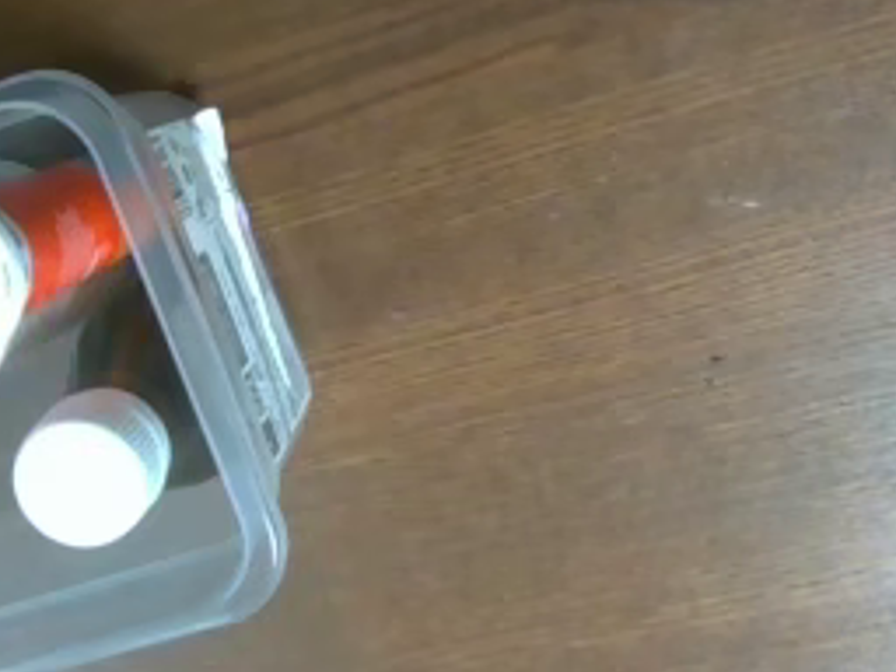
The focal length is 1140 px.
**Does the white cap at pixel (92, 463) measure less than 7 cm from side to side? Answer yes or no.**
Yes

